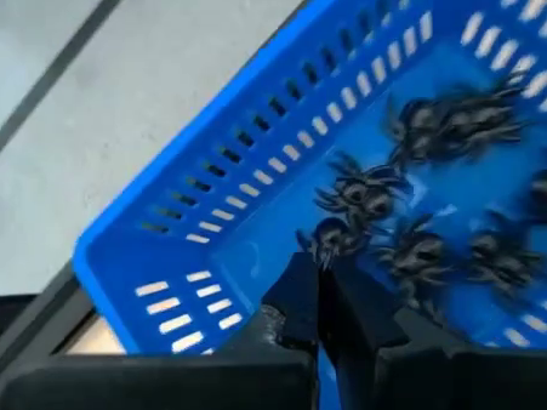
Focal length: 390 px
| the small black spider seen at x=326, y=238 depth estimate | 14.2 centimeters |
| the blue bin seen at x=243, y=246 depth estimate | 15.3 centimeters |
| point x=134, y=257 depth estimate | 12.3 centimeters |
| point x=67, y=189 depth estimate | 129.5 centimeters |
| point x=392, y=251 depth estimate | 13.6 centimeters |
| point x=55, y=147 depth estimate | 133.7 centimeters |
